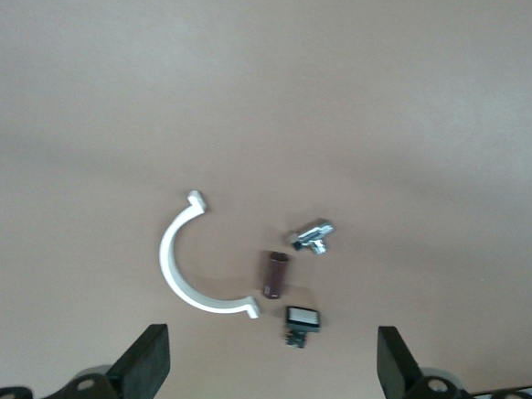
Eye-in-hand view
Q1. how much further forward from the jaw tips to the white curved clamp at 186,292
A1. 0.331 meters

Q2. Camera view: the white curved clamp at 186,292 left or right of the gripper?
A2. left

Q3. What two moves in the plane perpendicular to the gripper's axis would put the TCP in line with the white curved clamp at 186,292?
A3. left: 0.145 meters; down: 0.081 meters

